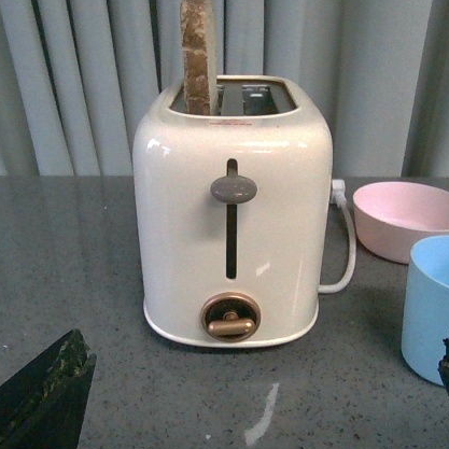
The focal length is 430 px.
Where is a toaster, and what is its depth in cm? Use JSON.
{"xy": [234, 182], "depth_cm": 22.0}
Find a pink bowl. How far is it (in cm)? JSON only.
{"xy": [396, 212], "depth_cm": 48.9}
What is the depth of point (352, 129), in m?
0.60
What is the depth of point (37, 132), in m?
0.60
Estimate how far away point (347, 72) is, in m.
0.57
